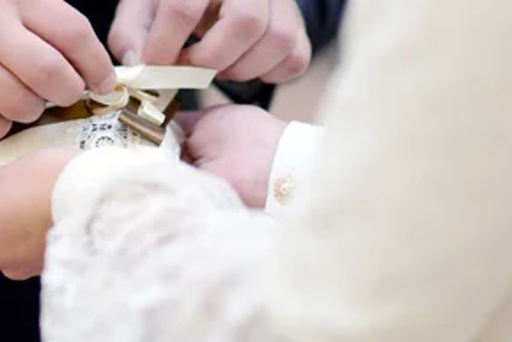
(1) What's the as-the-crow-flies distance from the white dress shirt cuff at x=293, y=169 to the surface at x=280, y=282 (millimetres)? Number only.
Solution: 216
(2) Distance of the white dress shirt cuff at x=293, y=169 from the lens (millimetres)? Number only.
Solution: 1166
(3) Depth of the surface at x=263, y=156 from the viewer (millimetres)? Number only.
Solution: 1192
